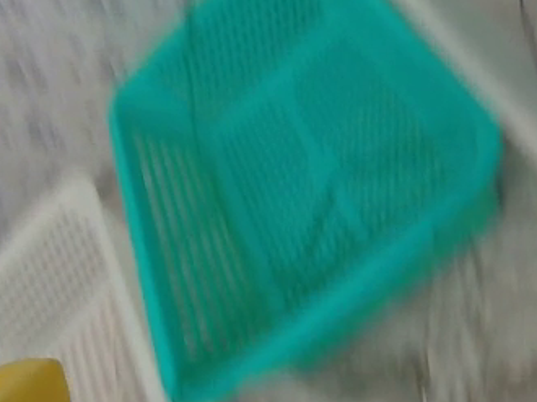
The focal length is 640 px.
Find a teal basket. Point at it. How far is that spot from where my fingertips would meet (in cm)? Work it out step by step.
Where the fingertips would meet: at (326, 384), depth: about 9.3 cm
Teal basket: at (308, 160), depth: about 55.4 cm
Ahead = object depth - fingertip depth = 55.4 - 9.3 = 46.1 cm
Right of the fingertips: about -1.1 cm
Down from the fingertips: about -2.1 cm
Distance = sqrt(ahead^2 + right^2 + down^2) = sqrt(46.1^2 + (-1.1)^2 + (-2.1)^2) = 46.2 cm
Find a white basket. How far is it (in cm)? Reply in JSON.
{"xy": [59, 293], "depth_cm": 63.0}
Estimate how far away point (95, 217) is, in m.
0.530
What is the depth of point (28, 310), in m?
0.628
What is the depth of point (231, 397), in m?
0.494
